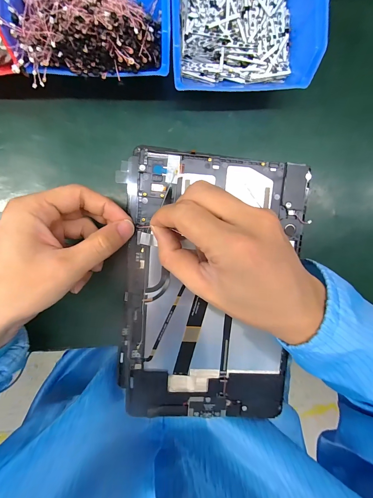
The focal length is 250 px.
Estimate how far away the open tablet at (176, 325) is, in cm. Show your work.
Edge pixels: (214, 154), (214, 416)
Real span ~ 24.1 cm
Span in the image = 416 - 154 = 262 px
Depth = focal length * real span / span in the image = 250 * 24.1 / 262 = 23.0 cm
